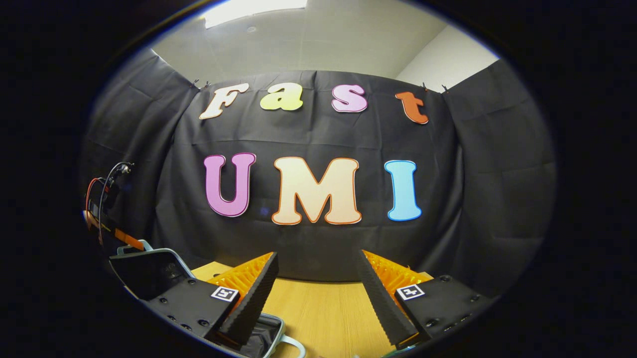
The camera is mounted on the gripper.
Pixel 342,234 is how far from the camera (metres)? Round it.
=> 0.63 metres
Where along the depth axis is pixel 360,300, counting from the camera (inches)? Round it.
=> 17 inches
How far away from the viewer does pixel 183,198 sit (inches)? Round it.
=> 24 inches
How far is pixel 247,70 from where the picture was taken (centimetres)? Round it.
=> 175 centimetres
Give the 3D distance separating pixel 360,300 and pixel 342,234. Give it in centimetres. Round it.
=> 34 centimetres
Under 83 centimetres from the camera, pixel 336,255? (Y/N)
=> Y
